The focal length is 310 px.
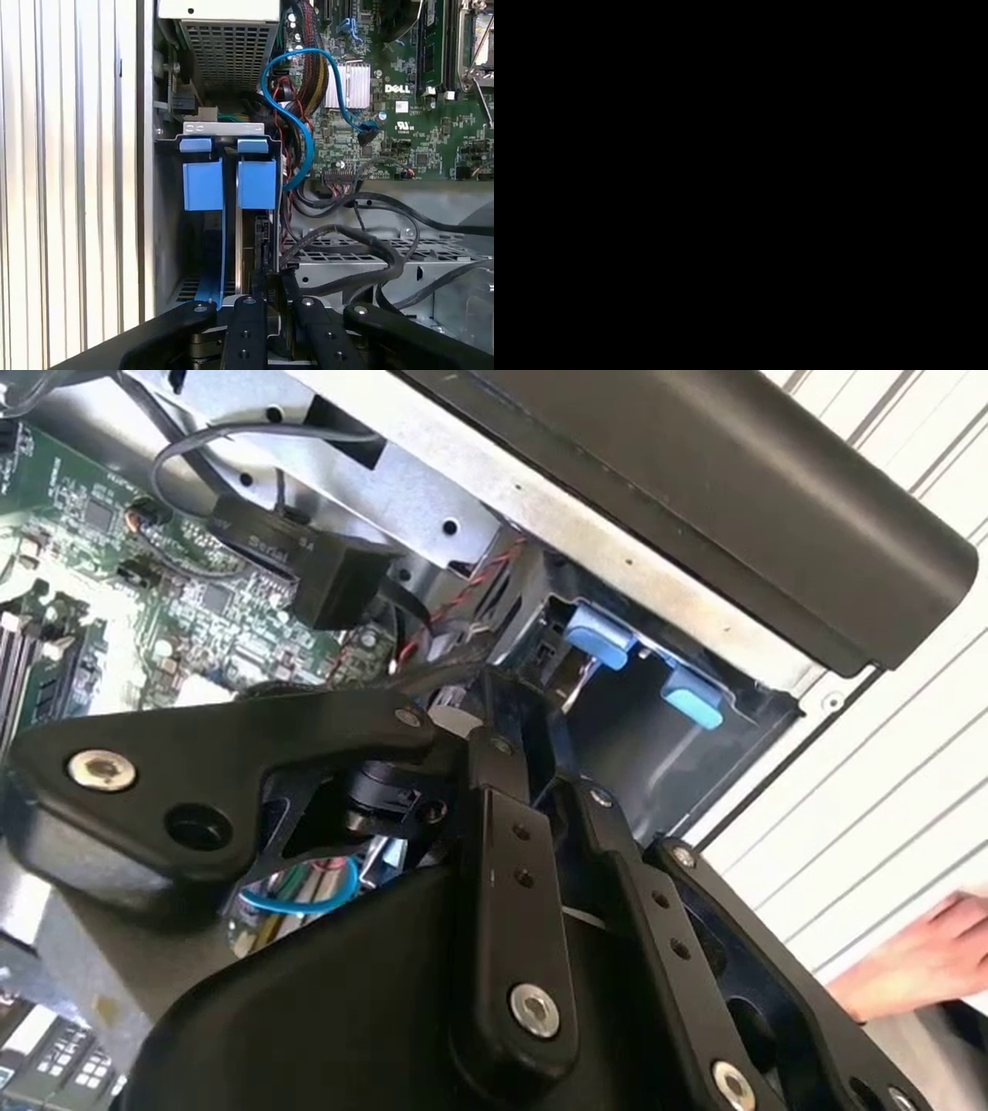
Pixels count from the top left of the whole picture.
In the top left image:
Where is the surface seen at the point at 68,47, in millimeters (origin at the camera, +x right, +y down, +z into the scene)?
(-181, -144, 307)

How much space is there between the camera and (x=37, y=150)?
0.308 m

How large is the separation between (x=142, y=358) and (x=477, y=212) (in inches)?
11.68

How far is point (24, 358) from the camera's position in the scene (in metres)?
0.315

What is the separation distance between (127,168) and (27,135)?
0.105 metres

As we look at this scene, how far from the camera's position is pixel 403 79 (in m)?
0.306

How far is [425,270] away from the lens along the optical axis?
0.766ft

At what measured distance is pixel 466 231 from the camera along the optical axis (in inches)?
10.50

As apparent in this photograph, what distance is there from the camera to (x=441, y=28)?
0.279m

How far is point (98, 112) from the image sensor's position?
31.1 centimetres

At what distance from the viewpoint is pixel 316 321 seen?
9.2 cm

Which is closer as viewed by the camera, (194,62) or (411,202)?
(194,62)

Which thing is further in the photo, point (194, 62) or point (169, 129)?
point (194, 62)

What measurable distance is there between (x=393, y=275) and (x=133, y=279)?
24.7cm

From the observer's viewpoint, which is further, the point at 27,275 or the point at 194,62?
the point at 27,275

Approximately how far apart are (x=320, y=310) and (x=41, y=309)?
0.330 metres

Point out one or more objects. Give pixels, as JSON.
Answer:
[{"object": "blue wire", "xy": [307, 138]}]

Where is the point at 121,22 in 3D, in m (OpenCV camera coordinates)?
(-0.128, -0.172, 0.311)
